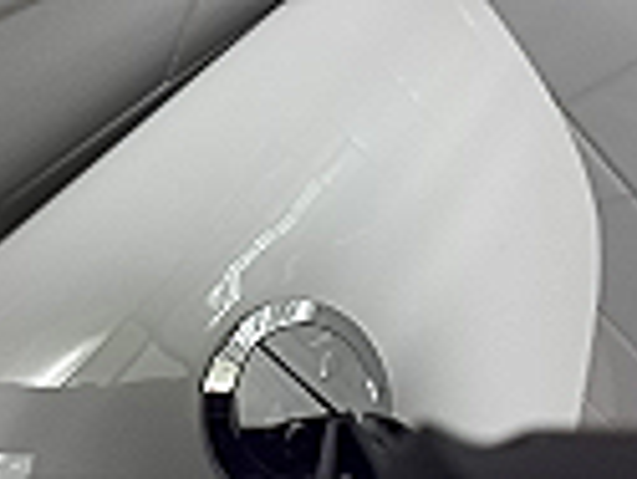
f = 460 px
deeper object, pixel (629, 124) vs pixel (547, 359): Pixel (629, 124)
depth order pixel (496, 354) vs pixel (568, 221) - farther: Pixel (568, 221)
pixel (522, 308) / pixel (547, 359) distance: 2 centimetres
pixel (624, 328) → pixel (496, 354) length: 28 centimetres
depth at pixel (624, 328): 39 centimetres
